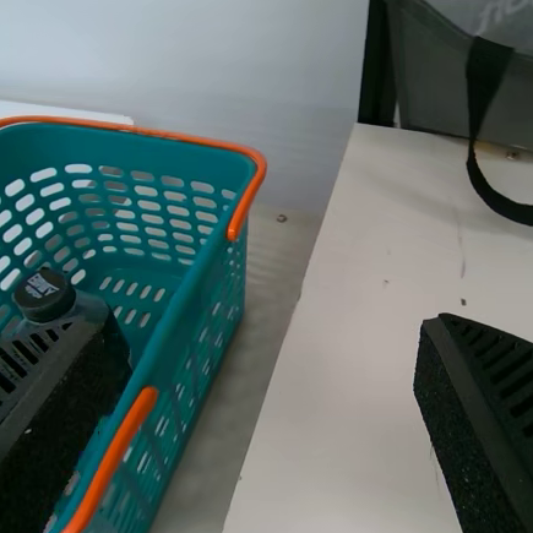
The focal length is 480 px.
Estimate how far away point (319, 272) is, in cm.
39.8
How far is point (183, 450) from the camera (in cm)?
44.4
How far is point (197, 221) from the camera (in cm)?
50.4
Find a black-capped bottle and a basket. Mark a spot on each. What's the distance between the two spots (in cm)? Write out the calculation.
Black-capped bottle: at (44, 295), depth ≈ 35.2 cm
Basket: at (213, 295), depth ≈ 37.4 cm
Gap in the image plane ≈ 12.2 cm
Depth gap = 37.4 - 35.2 = 2.2 cm
Total distance = sqrt(gap in the image plane^2 + depth gap^2) = sqrt(12.2^2 + 2.2^2) = 12.4 cm
